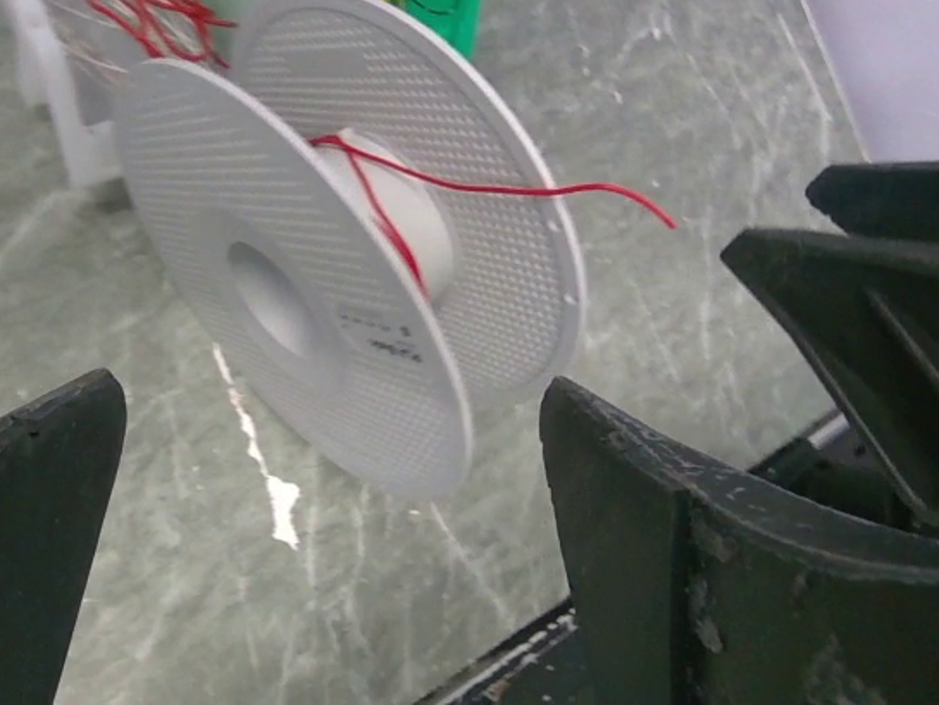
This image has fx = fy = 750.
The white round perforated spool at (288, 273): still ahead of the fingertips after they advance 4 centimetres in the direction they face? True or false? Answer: True.
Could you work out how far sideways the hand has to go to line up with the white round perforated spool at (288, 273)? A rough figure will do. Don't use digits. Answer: Two centimetres to the left.
